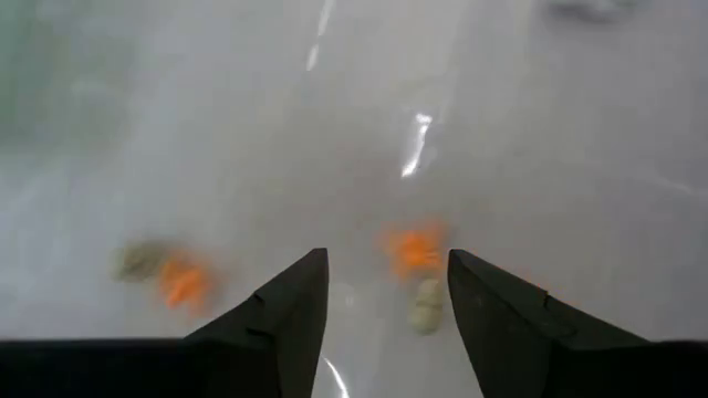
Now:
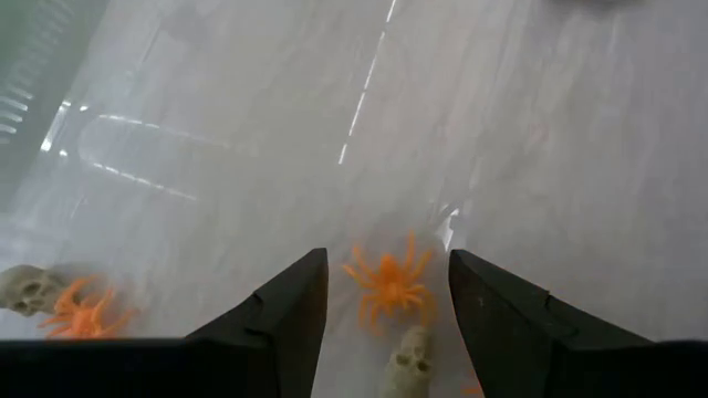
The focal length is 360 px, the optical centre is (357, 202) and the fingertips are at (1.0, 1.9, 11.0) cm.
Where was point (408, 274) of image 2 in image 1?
[426, 244]
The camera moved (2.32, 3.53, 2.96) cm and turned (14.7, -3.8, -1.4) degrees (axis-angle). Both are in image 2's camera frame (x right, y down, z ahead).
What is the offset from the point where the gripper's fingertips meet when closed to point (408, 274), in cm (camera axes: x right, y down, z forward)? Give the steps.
Same point in image 1: (426, 244)
Lens distortion: small
With the camera's turn undone = (426, 244) rotated by (-14.7, 3.8, 1.4) degrees = (454, 346)
Disparity in y = 346 − 274 = 72 px
Pixels from centre = 346 − 202 = 144 px
Depth = (focal length × move down − pixels from centre × move ahead) ÷ disparity = (360 × 3.53 − 144 × 2.96) ÷ 72 = (1270.8 − 426.24) ÷ 72 = 844.56 ÷ 72 = 11.7 cm
Right of the camera = (x − centre x) × depth ÷ focal length = (408 − 357) × 11.7 ÷ 360 = 1.7 cm
Down from the camera = (y − centre y) × depth ÷ focal length = (274 − 202) × 11.7 ÷ 360 = 2.3 cm
Offset = (right, down, depth) − fingertips = (1.7, 2.3, 11.7) − (1.0, 1.9, 11.0) = (0.7, 0.4, 0.7) cm
Is that point where the fingertips would close? maybe
